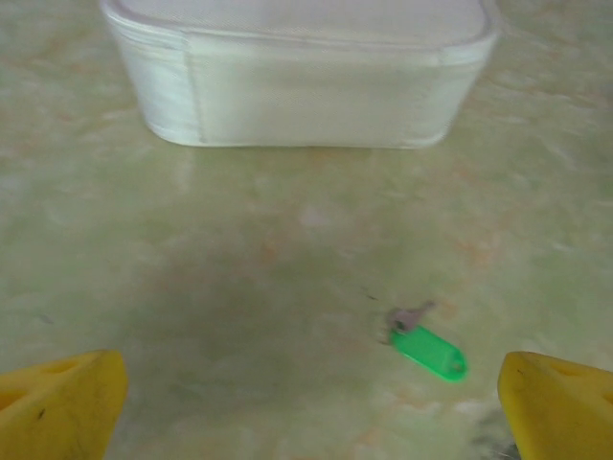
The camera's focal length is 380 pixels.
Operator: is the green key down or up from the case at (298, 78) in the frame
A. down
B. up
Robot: A
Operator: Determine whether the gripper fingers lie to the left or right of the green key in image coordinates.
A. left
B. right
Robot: A
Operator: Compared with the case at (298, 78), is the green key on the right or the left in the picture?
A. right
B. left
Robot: A
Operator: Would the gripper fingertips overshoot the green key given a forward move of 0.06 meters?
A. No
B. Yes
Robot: A
